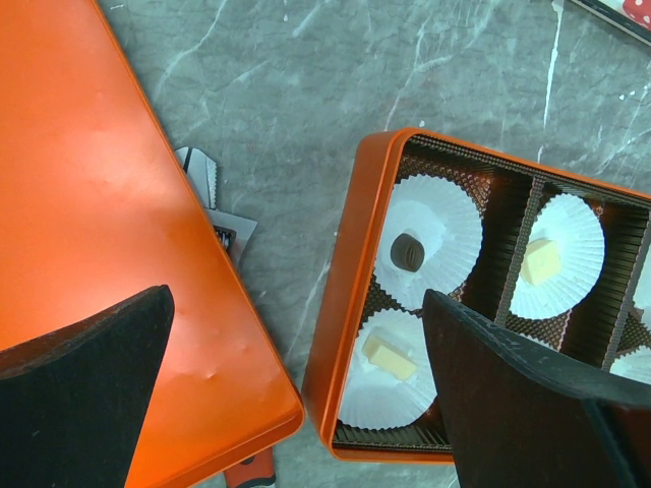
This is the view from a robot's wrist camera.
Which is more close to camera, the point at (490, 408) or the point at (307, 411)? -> The point at (490, 408).
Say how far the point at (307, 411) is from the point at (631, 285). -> Roughly 248 mm.
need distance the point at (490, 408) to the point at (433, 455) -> Roughly 221 mm.
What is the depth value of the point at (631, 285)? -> Roughly 319 mm.
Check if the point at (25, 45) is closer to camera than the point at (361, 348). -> Yes.
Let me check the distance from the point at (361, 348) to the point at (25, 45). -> Roughly 259 mm.
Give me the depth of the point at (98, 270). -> Roughly 249 mm.
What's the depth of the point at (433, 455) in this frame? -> Roughly 285 mm.
